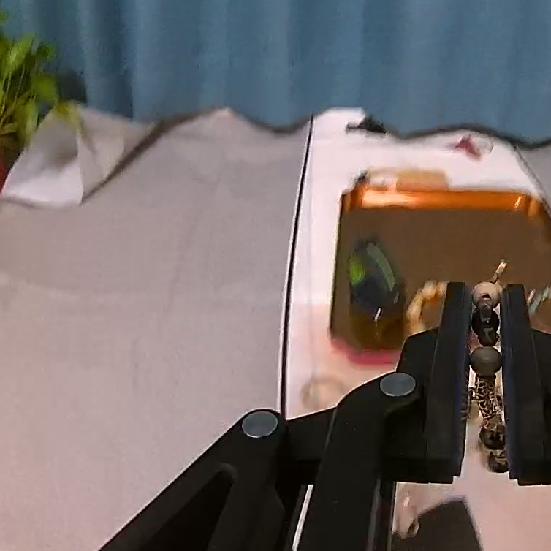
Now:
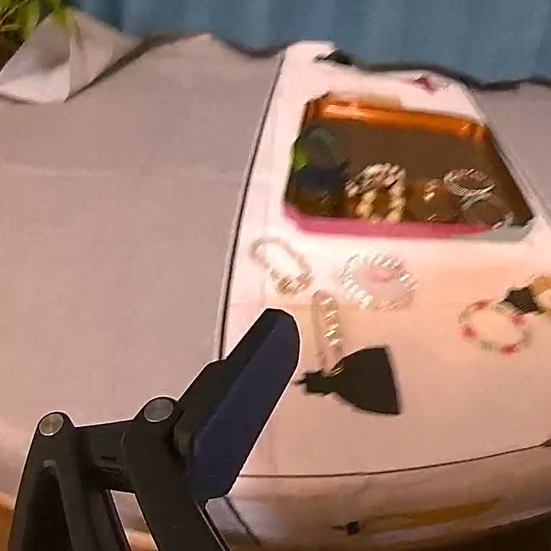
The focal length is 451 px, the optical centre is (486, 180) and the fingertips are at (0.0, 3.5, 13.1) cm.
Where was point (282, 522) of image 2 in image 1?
out of view
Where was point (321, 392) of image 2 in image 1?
out of view
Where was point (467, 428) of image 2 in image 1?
out of view
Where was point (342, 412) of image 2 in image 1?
out of view
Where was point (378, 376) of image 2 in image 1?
[458, 532]
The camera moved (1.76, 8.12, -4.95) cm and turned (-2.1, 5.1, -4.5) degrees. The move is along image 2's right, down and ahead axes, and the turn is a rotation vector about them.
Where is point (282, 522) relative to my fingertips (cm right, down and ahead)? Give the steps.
Match in image 1: out of view, so can't triangulate
Depth ≈ 21.9 cm
Right of the camera ≈ -14.1 cm
Down from the camera ≈ 23.6 cm
From the fingertips = (right, down, depth) − fingertips = (-14.1, 23.6, 21.9) − (0.0, 3.5, 13.1) = (-14.1, 20.1, 8.8) cm
Between the fingers? no
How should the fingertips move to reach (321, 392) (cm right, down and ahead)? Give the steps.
Match in image 1: out of view, so can't triangulate
Depth ≈ 25.5 cm
Right of the camera ≈ -10.7 cm
Down from the camera ≈ 13.8 cm
From the fingertips = (right, down, depth) − fingertips = (-10.7, 13.8, 25.5) − (0.0, 3.5, 13.1) = (-10.7, 10.3, 12.4) cm
Between the fingers? no
